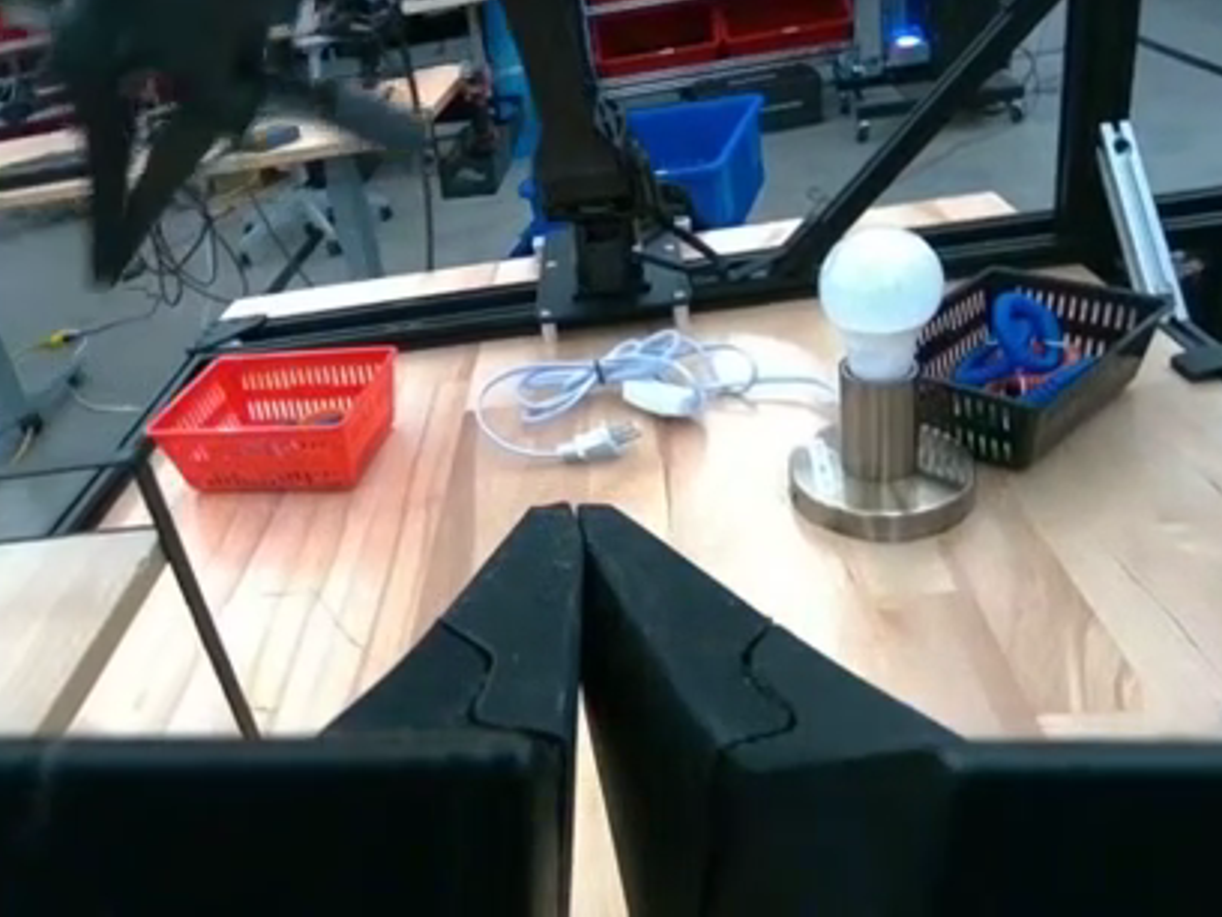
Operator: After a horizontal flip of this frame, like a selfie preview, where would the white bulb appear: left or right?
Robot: left
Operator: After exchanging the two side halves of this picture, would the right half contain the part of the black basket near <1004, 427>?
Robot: no
